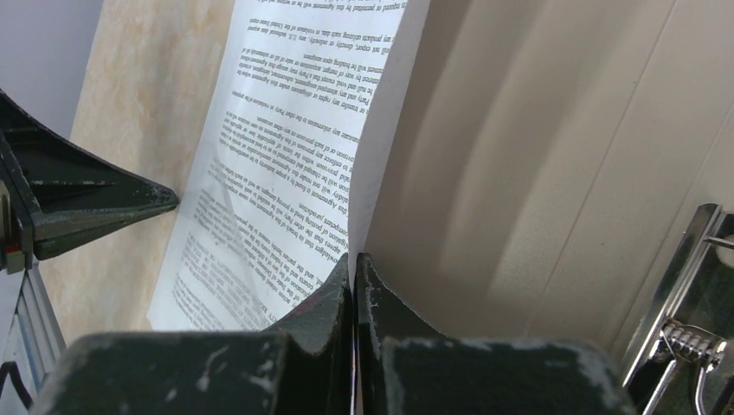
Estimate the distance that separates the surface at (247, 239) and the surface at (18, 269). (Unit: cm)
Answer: 14 cm
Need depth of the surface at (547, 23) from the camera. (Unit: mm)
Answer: 119 mm
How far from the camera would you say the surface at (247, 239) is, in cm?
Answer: 21 cm
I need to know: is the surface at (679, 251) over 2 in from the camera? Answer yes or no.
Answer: Yes
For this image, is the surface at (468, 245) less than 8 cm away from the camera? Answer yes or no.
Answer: No
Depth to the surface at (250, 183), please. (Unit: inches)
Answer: 8 in
